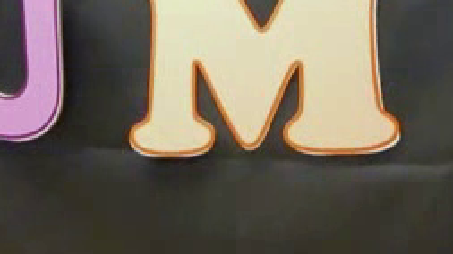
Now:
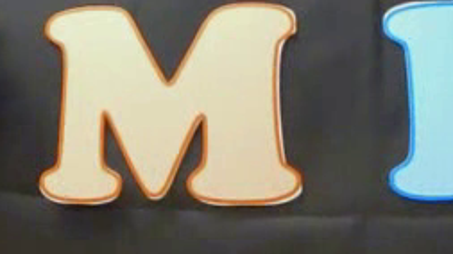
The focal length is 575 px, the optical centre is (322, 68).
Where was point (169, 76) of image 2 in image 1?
[261, 22]
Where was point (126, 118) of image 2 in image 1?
[218, 67]
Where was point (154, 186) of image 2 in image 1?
[249, 137]
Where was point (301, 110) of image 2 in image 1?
[398, 55]
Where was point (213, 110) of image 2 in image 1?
[309, 56]
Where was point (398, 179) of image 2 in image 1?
out of view
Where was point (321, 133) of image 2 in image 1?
[419, 79]
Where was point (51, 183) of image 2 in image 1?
[141, 136]
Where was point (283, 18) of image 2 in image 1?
out of view
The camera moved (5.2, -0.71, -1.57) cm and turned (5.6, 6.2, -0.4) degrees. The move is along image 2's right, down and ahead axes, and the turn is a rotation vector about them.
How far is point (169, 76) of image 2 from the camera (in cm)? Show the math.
Same point in image 1: (261, 22)
Lens distortion: too large to triangulate
Estimated depth ≈ 81.5 cm
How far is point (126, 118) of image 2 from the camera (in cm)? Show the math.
Same point in image 1: (218, 67)
Lens distortion: too large to triangulate
Estimated depth ≈ 79.5 cm
